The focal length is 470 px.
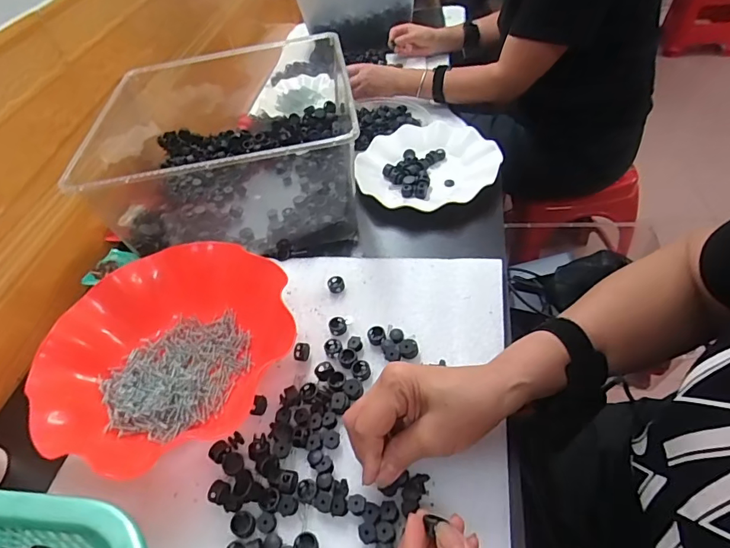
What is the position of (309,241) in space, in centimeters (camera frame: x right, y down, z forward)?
(-6.6, -3.8, 55.4)

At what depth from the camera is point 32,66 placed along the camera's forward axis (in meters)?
0.525

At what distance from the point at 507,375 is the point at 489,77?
689 millimetres

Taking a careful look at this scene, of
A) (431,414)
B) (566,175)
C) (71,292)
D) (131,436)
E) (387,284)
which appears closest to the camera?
(431,414)

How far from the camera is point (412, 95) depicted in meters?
0.921

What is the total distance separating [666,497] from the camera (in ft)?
1.004

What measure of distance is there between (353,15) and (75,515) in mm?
1121

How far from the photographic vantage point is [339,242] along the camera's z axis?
1.838 ft

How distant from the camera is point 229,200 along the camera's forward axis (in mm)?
647

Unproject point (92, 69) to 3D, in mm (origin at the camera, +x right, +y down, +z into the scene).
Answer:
(-357, -268, 613)

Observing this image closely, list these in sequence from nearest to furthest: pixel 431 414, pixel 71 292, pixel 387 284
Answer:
1. pixel 431 414
2. pixel 387 284
3. pixel 71 292

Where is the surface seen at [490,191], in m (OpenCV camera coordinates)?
(0.150, -0.098, 0.559)

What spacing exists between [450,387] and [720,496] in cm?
15.7

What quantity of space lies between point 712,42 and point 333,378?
8.432 ft

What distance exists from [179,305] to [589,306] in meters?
0.392

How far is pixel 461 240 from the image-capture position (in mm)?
548

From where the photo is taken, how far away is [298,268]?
0.533m

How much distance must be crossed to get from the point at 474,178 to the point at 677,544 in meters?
0.415

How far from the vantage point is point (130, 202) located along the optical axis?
2.164 ft

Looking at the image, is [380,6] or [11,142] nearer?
[11,142]

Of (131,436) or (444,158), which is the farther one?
(444,158)

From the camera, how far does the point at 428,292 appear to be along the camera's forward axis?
0.479 m

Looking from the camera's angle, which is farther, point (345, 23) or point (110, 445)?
point (345, 23)
